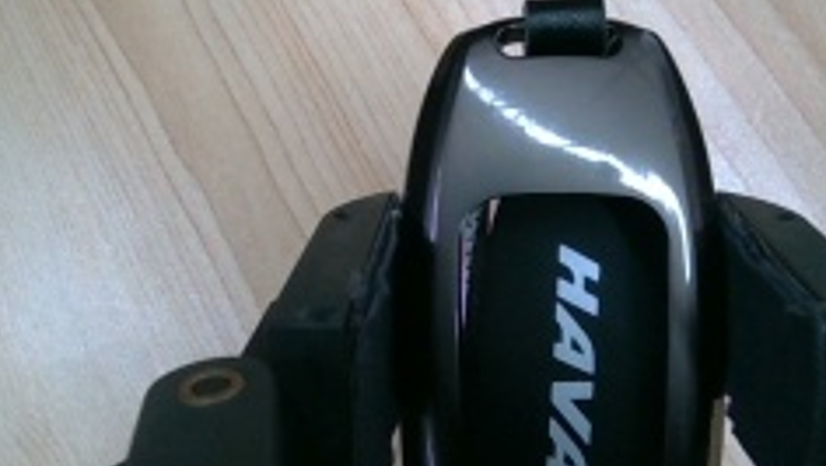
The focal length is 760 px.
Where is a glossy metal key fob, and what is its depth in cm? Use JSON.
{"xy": [561, 390], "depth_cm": 8.6}
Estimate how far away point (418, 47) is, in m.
0.187
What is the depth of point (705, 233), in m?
0.088
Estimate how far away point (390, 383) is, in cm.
8.5
